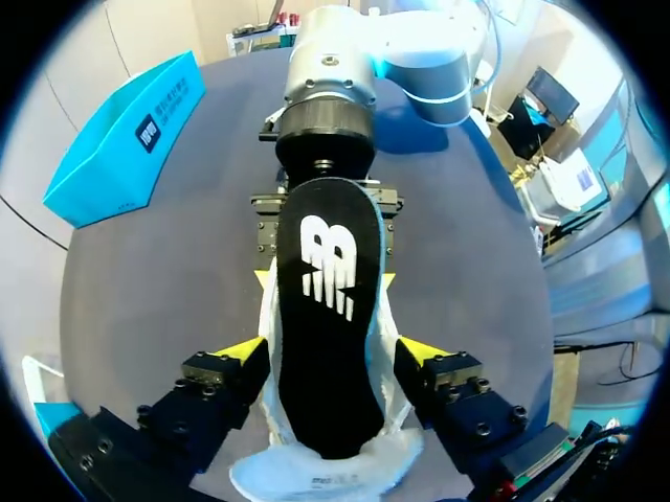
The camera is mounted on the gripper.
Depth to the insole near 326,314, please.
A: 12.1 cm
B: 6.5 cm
A
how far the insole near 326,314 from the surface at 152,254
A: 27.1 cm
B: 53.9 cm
A
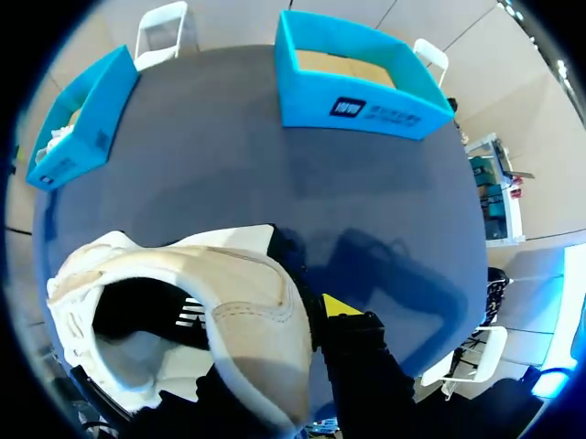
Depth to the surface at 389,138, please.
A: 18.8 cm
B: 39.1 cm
B
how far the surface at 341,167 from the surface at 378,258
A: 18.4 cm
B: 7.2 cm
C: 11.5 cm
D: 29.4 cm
A
